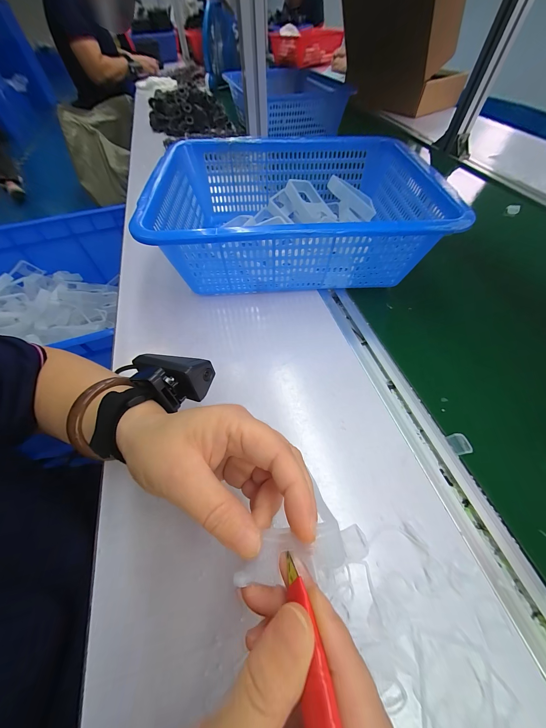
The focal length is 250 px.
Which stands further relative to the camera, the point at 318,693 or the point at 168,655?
the point at 168,655

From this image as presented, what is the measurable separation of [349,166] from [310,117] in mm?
434

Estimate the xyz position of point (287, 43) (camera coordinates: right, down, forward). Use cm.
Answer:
(9.2, -200.4, 154.5)

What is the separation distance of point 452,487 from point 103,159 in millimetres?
2025

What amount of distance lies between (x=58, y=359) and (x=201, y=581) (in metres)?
0.244

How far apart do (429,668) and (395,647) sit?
0.023 m

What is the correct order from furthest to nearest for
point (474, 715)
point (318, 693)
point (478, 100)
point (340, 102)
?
point (340, 102)
point (478, 100)
point (474, 715)
point (318, 693)

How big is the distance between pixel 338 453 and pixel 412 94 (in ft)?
4.875

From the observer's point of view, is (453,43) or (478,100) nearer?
(478,100)

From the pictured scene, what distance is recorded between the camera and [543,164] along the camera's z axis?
63.5cm

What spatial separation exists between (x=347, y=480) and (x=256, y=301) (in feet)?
0.893

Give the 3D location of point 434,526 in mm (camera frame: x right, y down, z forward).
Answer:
(136, 138, 210)

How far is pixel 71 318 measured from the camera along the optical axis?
0.606 metres

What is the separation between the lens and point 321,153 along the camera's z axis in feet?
1.457

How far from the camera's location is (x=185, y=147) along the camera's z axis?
43.0 centimetres

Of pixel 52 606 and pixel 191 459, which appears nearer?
pixel 191 459

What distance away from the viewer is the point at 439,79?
83.1 cm

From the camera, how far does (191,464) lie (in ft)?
0.420

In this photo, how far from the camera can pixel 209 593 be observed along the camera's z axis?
0.193 m

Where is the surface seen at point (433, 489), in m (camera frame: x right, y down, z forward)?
(0.147, 0.115, 0.227)

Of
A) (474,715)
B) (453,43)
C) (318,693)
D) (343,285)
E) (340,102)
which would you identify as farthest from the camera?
(453,43)

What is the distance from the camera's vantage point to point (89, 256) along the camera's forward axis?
78.4 centimetres

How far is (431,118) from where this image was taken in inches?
35.31
